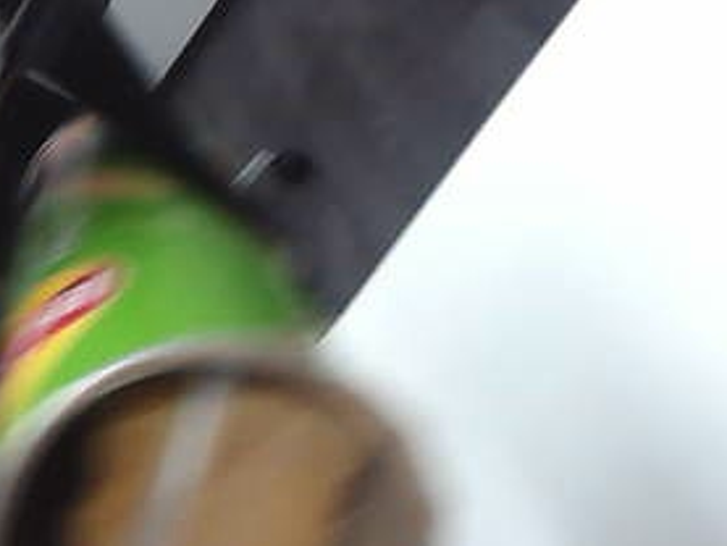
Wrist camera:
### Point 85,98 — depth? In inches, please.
roughly 11.1in

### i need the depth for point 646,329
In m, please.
roughly 0.436m

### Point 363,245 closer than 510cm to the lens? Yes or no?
yes

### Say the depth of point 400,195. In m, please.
roughly 2.138m

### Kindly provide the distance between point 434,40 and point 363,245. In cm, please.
roughly 46.1cm

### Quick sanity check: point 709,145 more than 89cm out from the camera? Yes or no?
no

